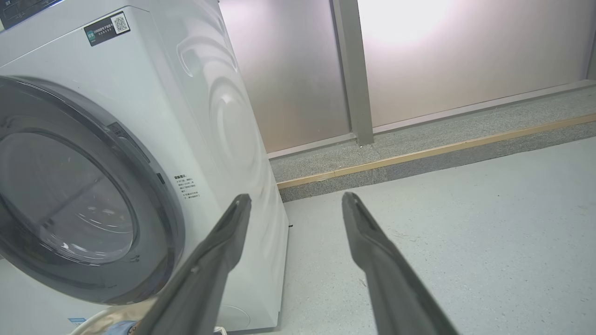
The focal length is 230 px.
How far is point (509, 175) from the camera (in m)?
0.925
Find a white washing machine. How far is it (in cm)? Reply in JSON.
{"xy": [133, 155], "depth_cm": 35.9}
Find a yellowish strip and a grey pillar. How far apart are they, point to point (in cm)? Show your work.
Yellowish strip: at (481, 141), depth ≈ 104.0 cm
Grey pillar: at (346, 16), depth ≈ 105.8 cm
Offset across the image ≈ 85.4 cm
Depth offset = 105.8 - 104.0 = 1.8 cm
Distance = √(offset across the image² + depth offset²) = √(85.4² + 1.8²) = 85.4 cm
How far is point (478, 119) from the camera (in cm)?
121.8
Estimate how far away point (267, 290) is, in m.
0.578
